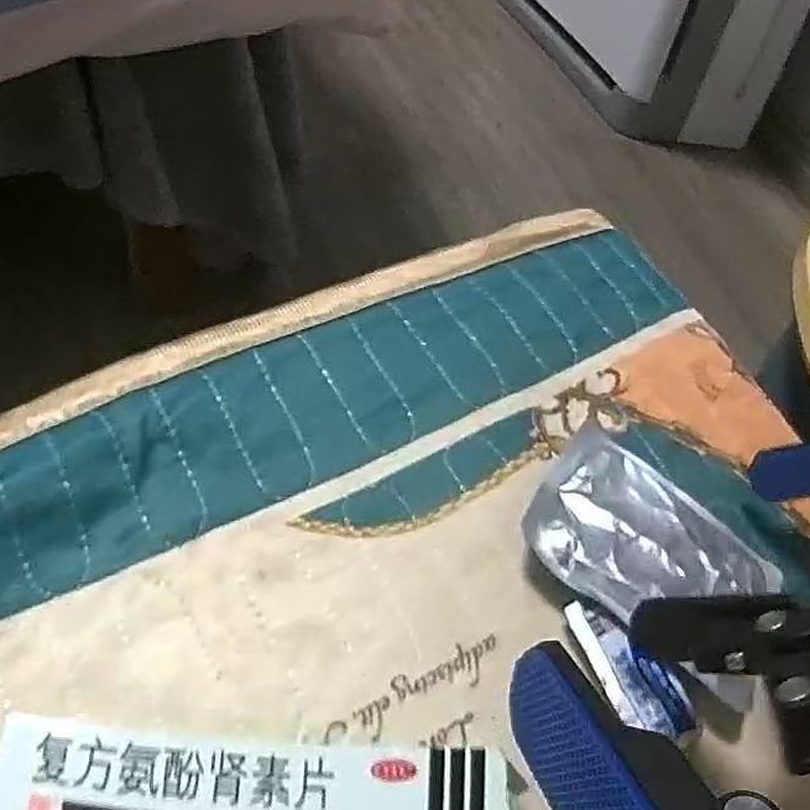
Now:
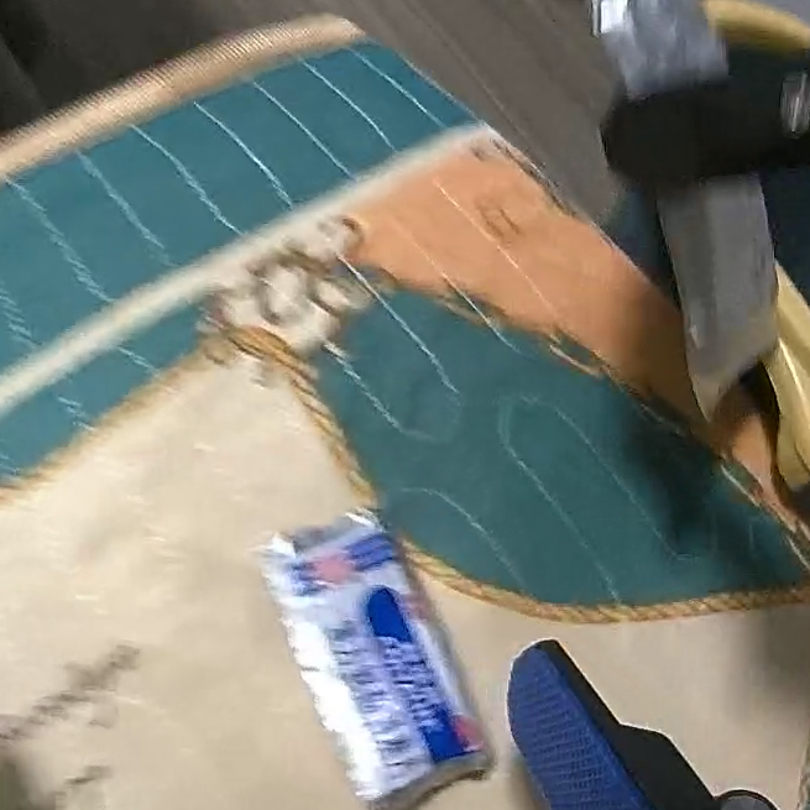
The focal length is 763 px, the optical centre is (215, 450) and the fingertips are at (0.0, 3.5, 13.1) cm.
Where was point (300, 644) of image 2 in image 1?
[594, 661]
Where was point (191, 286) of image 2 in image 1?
[523, 403]
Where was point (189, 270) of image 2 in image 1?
[521, 392]
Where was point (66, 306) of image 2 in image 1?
[440, 403]
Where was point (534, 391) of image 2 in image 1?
[727, 502]
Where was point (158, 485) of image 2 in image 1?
[512, 536]
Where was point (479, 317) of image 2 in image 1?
[692, 447]
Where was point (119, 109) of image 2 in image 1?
[453, 258]
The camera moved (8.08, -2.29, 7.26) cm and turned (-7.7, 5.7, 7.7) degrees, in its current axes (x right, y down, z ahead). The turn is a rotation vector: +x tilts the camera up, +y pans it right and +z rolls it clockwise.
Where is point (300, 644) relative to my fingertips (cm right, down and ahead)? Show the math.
Same point in image 1: (594, 661)
Lens distortion: too large to triangulate
Estimated depth ≈ 13.7 cm
Right of the camera = (x − centre x) × depth ÷ focal length = (300 − 215) × 13.7 ÷ 763 = 1.5 cm
Down from the camera = (y − centre y) × depth ÷ focal length = (644 − 450) × 13.7 ÷ 763 = 3.5 cm
From the fingertips = (right, down, depth) − fingertips = (1.5, 3.5, 13.7) − (0.0, 3.5, 13.1) = (1.5, 0.0, 0.6) cm
Between the fingers? maybe
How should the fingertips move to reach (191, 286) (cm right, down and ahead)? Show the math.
Same point in image 1: (523, 403)
Lens distortion: too large to triangulate
Estimated depth ≈ 17.8 cm
Right of the camera = (x − centre x) × depth ÷ focal length = (191 − 215) × 17.8 ÷ 763 = -0.6 cm
Down from the camera = (y − centre y) × depth ÷ focal length = (286 − 450) × 17.8 ÷ 763 = -3.8 cm
From the fingertips = (right, down, depth) − fingertips = (-0.6, -3.8, 17.8) − (0.0, 3.5, 13.1) = (-0.6, -7.3, 4.7) cm
Between the fingers? no
